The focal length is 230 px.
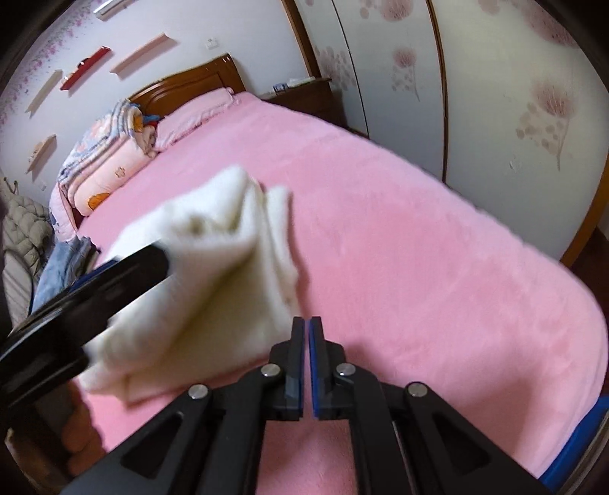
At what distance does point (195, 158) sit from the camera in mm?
620

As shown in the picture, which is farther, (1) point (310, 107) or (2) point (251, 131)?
(1) point (310, 107)

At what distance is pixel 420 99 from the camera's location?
74.7 centimetres

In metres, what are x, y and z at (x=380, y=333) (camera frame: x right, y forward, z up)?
(0.049, 0.143, -0.047)

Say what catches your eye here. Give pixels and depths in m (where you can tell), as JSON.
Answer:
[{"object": "pink pillow", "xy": [198, 110], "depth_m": 1.086}, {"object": "wooden headboard", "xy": [190, 82], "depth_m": 1.106}, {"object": "garment", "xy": [213, 274]}, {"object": "nightstand", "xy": [305, 95], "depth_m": 1.236}, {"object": "pink bed", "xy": [419, 267], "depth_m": 0.167}]

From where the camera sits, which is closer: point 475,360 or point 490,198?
point 475,360

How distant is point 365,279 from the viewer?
0.582 feet

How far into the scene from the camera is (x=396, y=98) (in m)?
0.882

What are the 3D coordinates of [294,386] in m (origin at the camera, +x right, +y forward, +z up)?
(-0.004, 0.070, -0.041)

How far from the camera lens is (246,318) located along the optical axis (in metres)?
0.159

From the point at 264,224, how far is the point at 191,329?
0.401ft

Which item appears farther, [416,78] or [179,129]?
[179,129]

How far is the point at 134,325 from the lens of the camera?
0.119 meters

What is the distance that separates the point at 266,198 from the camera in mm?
272

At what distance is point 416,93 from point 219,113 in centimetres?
105.2

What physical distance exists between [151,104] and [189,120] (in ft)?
1.571

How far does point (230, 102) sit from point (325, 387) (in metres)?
1.496

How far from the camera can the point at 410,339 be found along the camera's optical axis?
13.4cm
